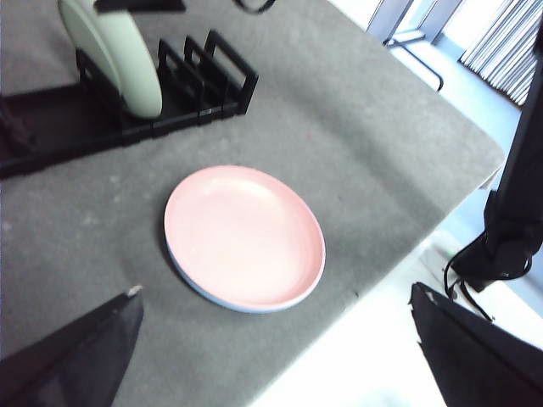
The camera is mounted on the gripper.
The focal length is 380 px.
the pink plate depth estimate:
49 cm
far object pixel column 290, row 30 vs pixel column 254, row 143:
pixel column 290, row 30
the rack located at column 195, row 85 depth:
56 cm
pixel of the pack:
not in the image
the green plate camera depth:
38 cm
